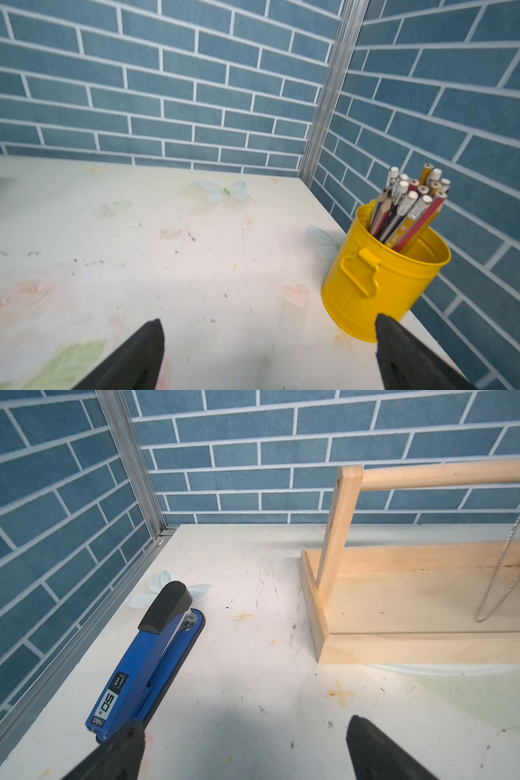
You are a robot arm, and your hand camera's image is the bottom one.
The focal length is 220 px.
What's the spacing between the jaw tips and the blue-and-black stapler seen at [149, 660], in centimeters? Approximately 13.2cm.
